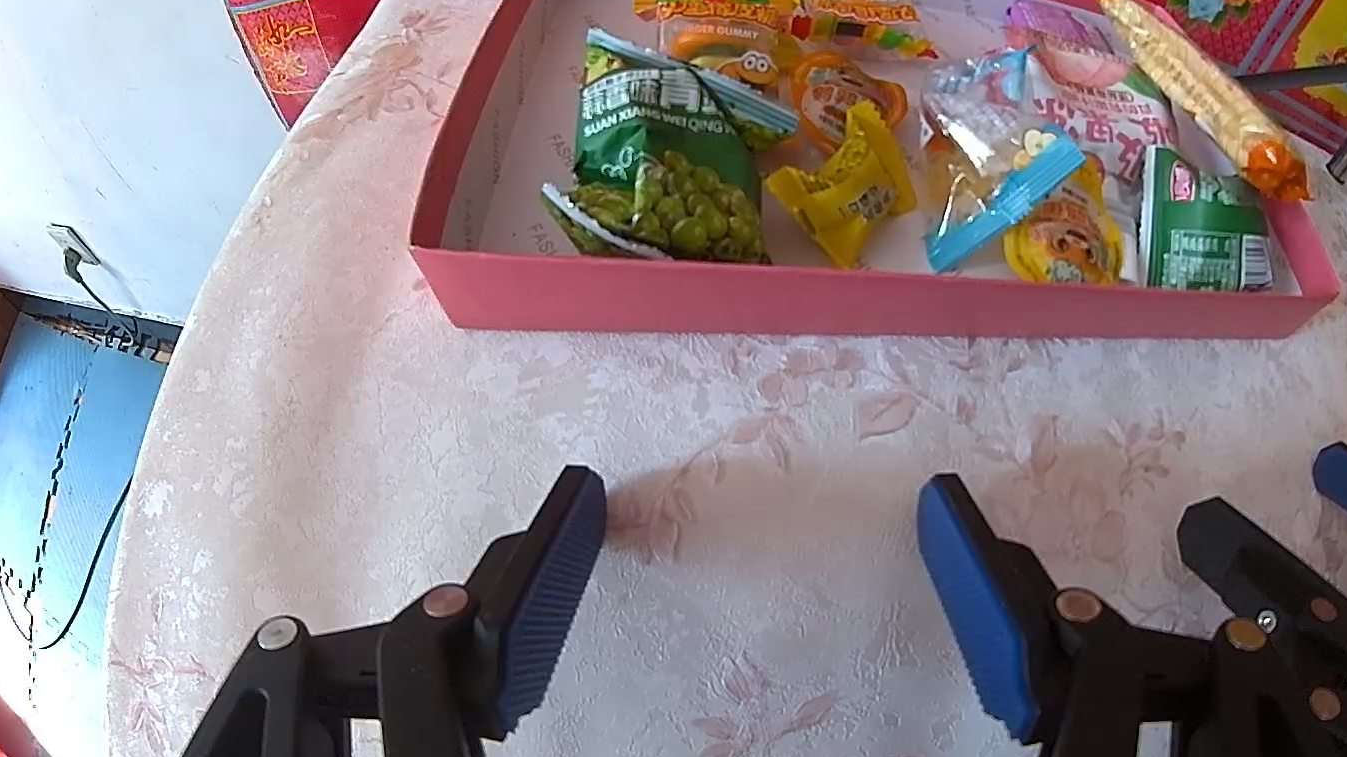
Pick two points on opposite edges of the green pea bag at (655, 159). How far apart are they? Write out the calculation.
True span ≈ 4.3 cm
Edge pixels: (576, 137), (760, 189)
Span in pixels = √((760 − 576)² + (189 − 137)²) = 191 px
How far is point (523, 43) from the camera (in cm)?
17.4
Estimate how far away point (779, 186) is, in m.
0.139
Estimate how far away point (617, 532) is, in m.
0.118
